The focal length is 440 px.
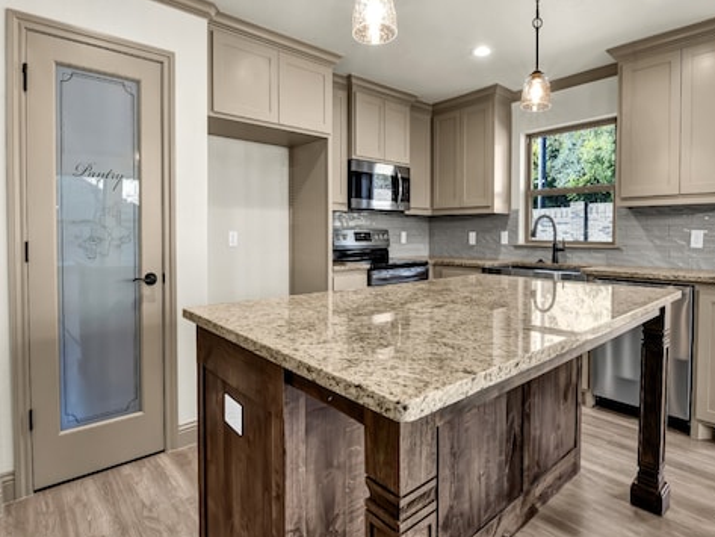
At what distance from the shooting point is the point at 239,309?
1.41 metres

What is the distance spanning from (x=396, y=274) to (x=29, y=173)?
2.66m

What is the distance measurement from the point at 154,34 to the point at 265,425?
2.24 m

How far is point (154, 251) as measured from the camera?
7.95ft

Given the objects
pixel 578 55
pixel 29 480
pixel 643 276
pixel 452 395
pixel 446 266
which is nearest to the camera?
pixel 452 395

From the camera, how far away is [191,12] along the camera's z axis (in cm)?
246

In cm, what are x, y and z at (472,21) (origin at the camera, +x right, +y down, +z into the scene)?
(72, -155, 266)

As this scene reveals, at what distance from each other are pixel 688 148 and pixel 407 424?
301 cm

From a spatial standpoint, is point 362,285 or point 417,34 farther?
point 362,285

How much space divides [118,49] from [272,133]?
1113mm

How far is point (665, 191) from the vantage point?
2.83 meters

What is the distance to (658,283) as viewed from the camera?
2.60m

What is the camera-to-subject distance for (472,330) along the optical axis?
3.65 ft

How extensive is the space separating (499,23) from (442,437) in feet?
8.18

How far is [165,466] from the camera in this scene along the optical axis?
7.84 ft

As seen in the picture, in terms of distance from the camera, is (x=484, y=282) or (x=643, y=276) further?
(x=643, y=276)

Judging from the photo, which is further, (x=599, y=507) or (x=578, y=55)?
(x=578, y=55)

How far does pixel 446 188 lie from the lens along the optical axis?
435 centimetres

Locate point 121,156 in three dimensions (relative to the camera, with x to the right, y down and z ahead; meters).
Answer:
(-1.21, -0.58, 2.30)

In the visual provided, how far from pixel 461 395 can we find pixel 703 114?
3.00 metres

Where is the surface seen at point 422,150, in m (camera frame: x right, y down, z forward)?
(0.66, -1.20, 4.38)

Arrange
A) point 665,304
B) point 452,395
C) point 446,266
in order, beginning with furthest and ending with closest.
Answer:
point 446,266
point 665,304
point 452,395

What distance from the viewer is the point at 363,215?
4223mm
